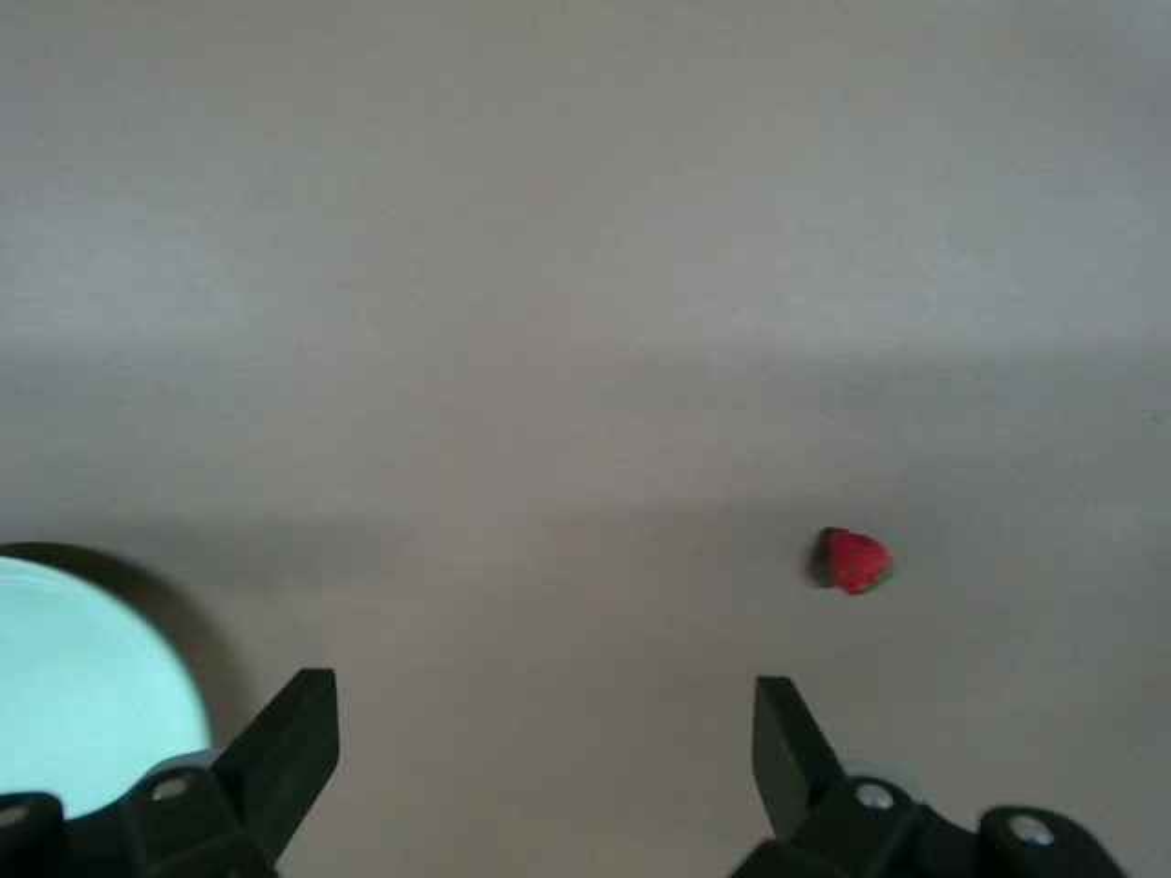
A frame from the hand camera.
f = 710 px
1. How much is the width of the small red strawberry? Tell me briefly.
About 1.2 inches, judging by the image.
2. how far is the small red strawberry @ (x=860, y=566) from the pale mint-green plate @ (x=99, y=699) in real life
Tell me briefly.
15.4 inches or so.
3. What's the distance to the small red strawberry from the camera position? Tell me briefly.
About 14.4 inches from the camera.
